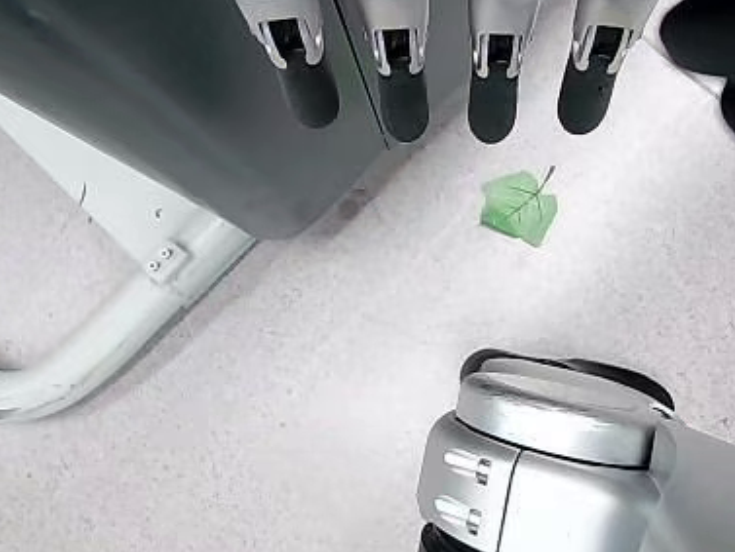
At what distance from the camera does the spot at (369,318) appear?
A: 0.616 m
B: 0.425 m
A
Need to know the nearer one: the spot at (615,116) or the spot at (696,412).
A: the spot at (615,116)
B: the spot at (696,412)
B
Depth ordering question: the spot at (209,443) in front of the spot at (26,211) relative to the camera?
A: Yes
B: No
A
